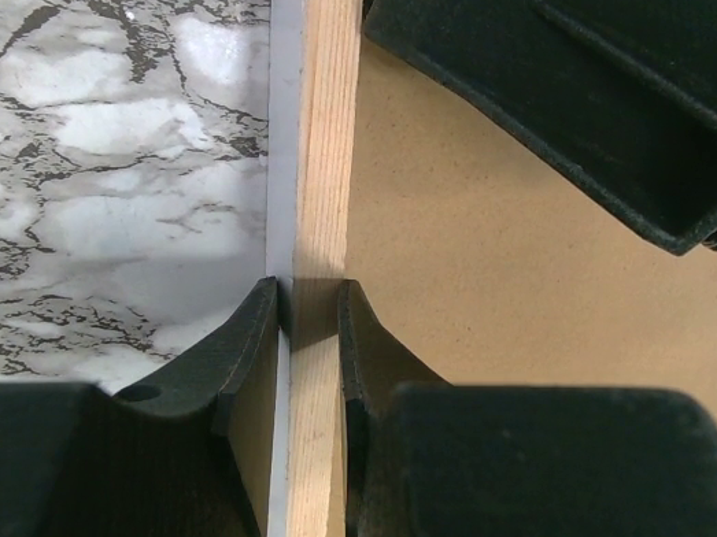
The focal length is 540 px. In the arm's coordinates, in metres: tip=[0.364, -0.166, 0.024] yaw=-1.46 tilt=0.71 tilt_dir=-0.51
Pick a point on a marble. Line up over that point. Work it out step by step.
Marble: pixel (80, 29)
Spot straight below the gripper: (309, 292)
Error right in the picture ≈ -0.049 m
Error up in the picture ≈ 0.069 m
Picture right, in the arm's axes = (cos(yaw), sin(yaw)) = (cos(-1.46), sin(-1.46)) = (0.111, -0.994)
Picture up, in the arm's axes = (-sin(yaw), cos(yaw)) = (0.994, 0.111)
Move = error right × picture right + error up × picture up = -0.049 × (0.111, -0.994) + 0.069 × (0.994, 0.111) = (0.063, 0.056) m
Target = tip + move = (0.364, -0.166) + (0.063, 0.056) = (0.427, -0.110) m
Length of the move = √(0.063² + 0.056²) = 0.084 m
Lined up to begin with (within 0.02 m)? 0.084 ≥ 0.02, so no
